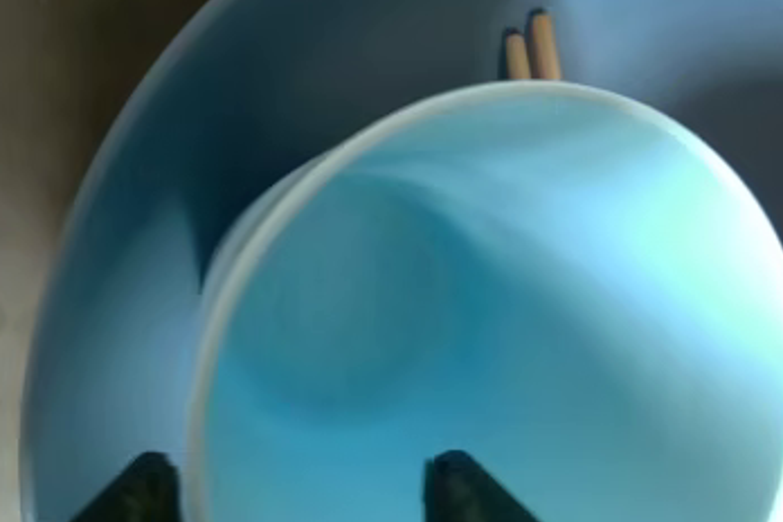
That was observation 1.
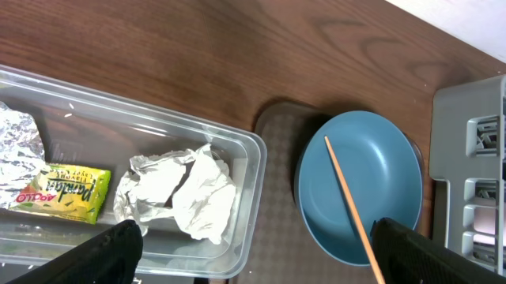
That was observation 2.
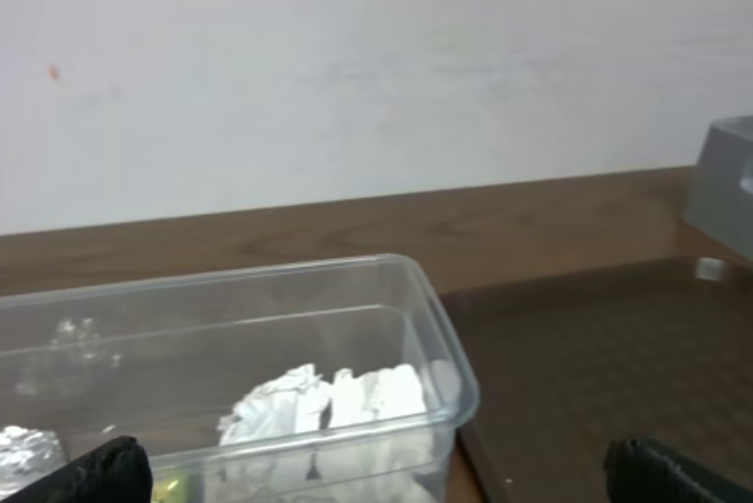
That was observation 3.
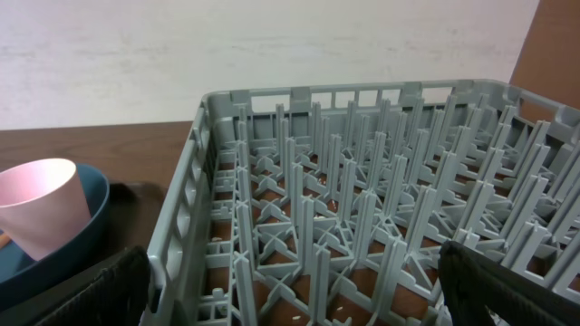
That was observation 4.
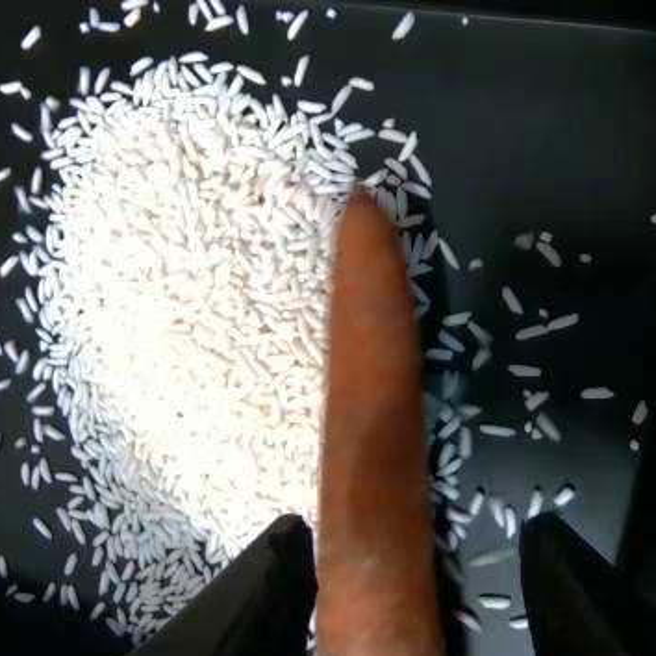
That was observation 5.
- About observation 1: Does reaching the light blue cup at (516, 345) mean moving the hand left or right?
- Right.
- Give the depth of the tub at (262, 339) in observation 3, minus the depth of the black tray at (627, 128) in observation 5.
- 19.6 centimeters.
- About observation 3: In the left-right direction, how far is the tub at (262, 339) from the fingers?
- Left: 6.9 centimeters.
